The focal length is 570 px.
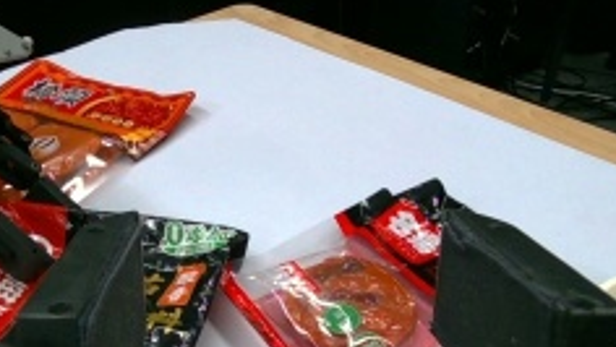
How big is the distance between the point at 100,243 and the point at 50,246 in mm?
263

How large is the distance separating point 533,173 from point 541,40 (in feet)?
6.036

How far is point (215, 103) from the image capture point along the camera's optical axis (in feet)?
1.593

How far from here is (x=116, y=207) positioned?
1.200 ft

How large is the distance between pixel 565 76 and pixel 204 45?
1721 mm

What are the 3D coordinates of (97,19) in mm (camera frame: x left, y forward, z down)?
(464, 1229, -340)

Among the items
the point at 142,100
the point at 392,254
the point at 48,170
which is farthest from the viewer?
the point at 142,100

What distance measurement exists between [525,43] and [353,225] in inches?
73.87

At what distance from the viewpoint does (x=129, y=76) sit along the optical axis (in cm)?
52.7

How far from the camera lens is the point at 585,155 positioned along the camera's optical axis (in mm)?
419

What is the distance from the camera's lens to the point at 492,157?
0.415 metres

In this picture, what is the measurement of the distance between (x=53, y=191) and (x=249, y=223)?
0.393ft

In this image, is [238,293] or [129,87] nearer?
[238,293]

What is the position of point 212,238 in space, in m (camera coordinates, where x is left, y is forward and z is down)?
(0.051, 0.296, 0.035)

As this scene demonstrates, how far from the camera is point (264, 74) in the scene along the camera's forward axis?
52.9cm

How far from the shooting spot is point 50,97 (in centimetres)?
47.8

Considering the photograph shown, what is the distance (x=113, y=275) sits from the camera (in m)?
0.077

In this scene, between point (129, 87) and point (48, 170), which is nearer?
point (48, 170)

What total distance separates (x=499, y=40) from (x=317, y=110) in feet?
5.294

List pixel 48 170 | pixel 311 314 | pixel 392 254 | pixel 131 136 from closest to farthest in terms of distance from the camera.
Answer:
1. pixel 311 314
2. pixel 392 254
3. pixel 48 170
4. pixel 131 136

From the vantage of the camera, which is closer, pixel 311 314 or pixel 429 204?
pixel 311 314

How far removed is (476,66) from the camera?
6.184 ft

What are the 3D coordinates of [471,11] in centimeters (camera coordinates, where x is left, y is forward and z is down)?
(-45.9, 171.9, -46.0)
